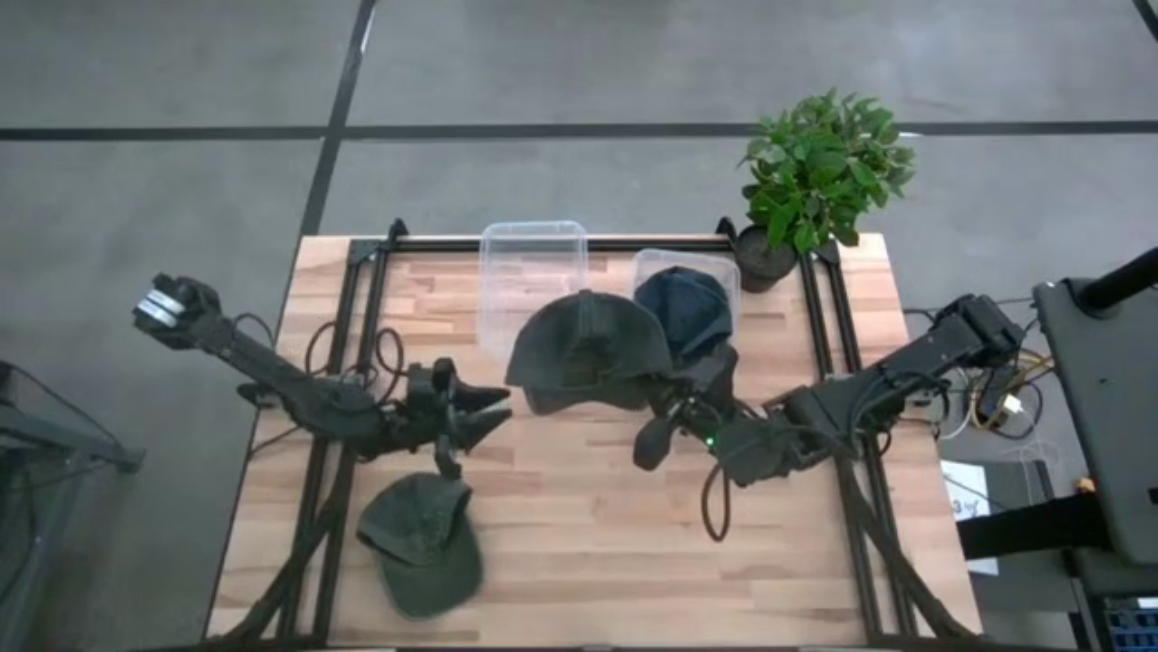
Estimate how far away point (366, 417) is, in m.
0.690
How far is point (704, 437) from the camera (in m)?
0.673
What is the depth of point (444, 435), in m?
0.710
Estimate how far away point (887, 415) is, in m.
0.876
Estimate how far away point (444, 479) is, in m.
0.710
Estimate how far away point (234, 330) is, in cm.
72.1
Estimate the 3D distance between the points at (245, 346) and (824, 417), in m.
0.698
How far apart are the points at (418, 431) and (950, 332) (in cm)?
64.2
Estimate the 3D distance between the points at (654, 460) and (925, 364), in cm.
31.5
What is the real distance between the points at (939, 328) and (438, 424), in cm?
60.6
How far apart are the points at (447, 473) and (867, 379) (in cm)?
49.9
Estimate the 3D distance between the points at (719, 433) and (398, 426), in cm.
40.0
